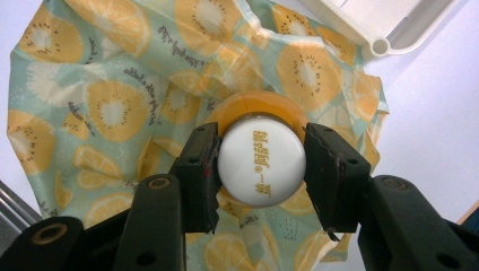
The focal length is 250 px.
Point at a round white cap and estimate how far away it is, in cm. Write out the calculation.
Position in the image: (261, 156)
Edges: (262, 117), (262, 206)
Span in the image = 206 - 117 = 89 px
True span ~ 3.3 cm
Depth = focal length * true span / span in the image = 250 * 3.3 / 89 = 9.3 cm
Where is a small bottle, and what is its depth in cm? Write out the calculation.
Position in the image: (261, 121)
Edges: (218, 156), (302, 140)
Span in the image = sqrt((302 - 218)**2 + (156 - 140)**2) = 86 px
True span ~ 3.3 cm
Depth = focal length * true span / span in the image = 250 * 3.3 / 86 = 9.6 cm
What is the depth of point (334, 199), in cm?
7.6
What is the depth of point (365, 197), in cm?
7.3
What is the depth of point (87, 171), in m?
0.20
